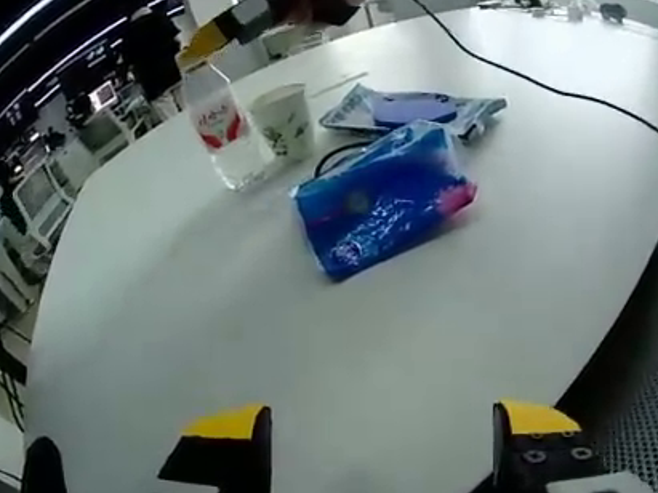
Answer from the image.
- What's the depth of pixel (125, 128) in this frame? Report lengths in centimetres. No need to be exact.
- 232 centimetres.
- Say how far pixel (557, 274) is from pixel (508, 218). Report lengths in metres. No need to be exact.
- 0.06 metres.
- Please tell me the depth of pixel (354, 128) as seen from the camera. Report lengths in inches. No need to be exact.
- 15 inches.
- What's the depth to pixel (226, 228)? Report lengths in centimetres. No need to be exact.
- 34 centimetres.
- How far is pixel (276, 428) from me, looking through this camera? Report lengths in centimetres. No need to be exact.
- 17 centimetres.
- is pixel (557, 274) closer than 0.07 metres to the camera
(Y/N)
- N.
